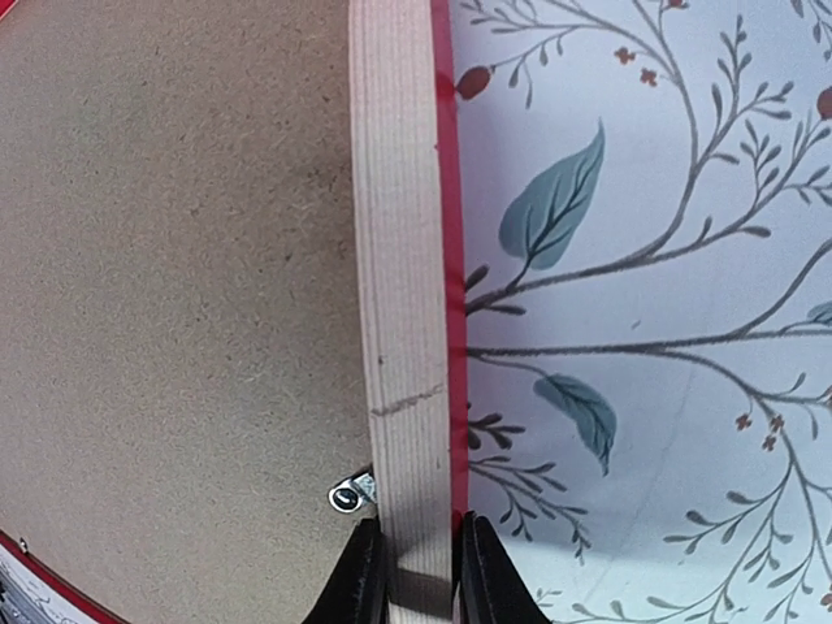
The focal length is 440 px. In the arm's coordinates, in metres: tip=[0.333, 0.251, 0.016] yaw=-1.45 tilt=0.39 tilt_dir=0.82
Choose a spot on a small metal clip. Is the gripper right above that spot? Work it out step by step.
Small metal clip: at (354, 493)
Going straight down, the gripper lands at: (433, 516)
Error right in the picture ~ -0.021 m
Error up in the picture ~ 0.005 m
Picture right, in the arm's axes = (cos(yaw), sin(yaw)) = (cos(-1.45), sin(-1.45)) = (0.121, -0.993)
Picture up, in the arm's axes = (-sin(yaw), cos(yaw)) = (0.993, 0.121)
Move = error right * picture right + error up * picture up = -0.021 * (0.121, -0.993) + 0.005 * (0.993, 0.121) = (0.002, 0.021) m
Goal = tip + move = (0.333, 0.251) + (0.002, 0.021) = (0.335, 0.272) m
Distance to move = sqrt(0.002**2 + 0.021**2) = 0.021 m
Lined up (within 0.02 m)? 0.021 >= 0.02, so no
